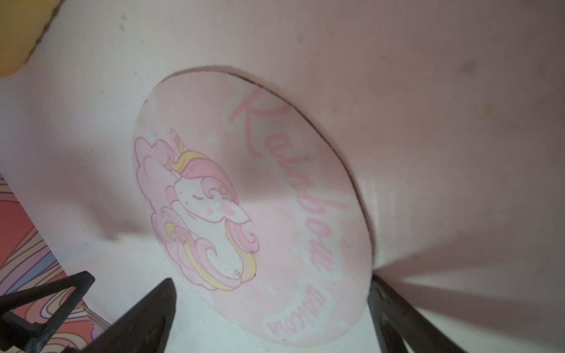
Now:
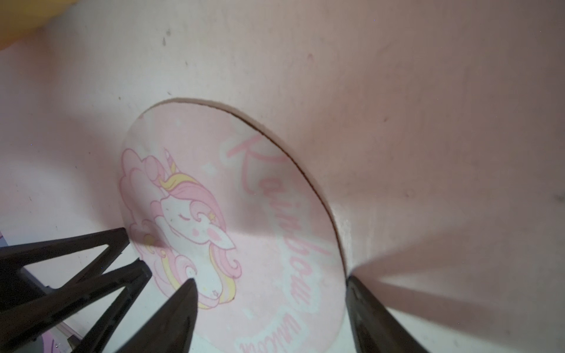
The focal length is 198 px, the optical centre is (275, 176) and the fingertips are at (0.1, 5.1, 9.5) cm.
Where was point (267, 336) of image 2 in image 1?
[292, 312]
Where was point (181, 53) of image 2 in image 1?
[141, 31]
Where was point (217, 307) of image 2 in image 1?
[241, 287]
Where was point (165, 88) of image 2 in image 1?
[152, 68]
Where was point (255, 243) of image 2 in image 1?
[269, 211]
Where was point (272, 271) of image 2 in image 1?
[289, 238]
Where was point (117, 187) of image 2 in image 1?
[135, 179]
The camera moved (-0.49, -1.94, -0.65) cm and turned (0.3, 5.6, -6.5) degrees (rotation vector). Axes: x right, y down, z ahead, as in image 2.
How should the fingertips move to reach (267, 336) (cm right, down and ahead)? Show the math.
In image 1: (292, 312)
Lens distortion: small
Corrected for the turn = (292, 312) rotated by (-0.3, -5.6, 6.5) degrees = (257, 314)
Disparity in y = 314 - 336 = -22 px
Pixels from centre = 314 - 176 = 138 px
Depth = (focal length * move down - pixels from centre * move ahead) / disparity = (198 * (-1.94) - 138 * (-0.65)) / (-22) = (-384.12 - (-89.7)) / (-22) = -294.42 / (-22) = 13.4 cm
Right of the camera ≈ -0.6 cm
Down from the camera ≈ 10.1 cm
Offset = (right, down, depth) - fingertips = (-0.6, 10.1, 13.4) - (0.1, 5.1, 9.5) = (-0.7, 5.0, 3.9) cm
Would the fingertips close on that exact spot? no
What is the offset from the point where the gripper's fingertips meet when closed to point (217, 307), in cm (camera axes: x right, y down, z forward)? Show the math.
In image 1: (241, 287)
Lens distortion: small
Corrected for the turn = (241, 287) rotated by (-0.3, -5.6, 6.5) degrees = (208, 285)
Disparity in y = 285 - 307 = -22 px
Pixels from centre = 285 - 176 = 109 px
Depth = (focal length * move down - pixels from centre * move ahead) / disparity = (198 * (-1.94) - 109 * (-0.65)) / (-22) = (-384.12 - (-70.85)) / (-22) = -313.27 / (-22) = 14.2 cm
Right of the camera ≈ -4.1 cm
Down from the camera ≈ 8.8 cm
Offset = (right, down, depth) - fingertips = (-4.1, 8.8, 14.2) - (0.1, 5.1, 9.5) = (-4.2, 3.7, 4.7) cm
Would the fingertips close on that exact spot? no
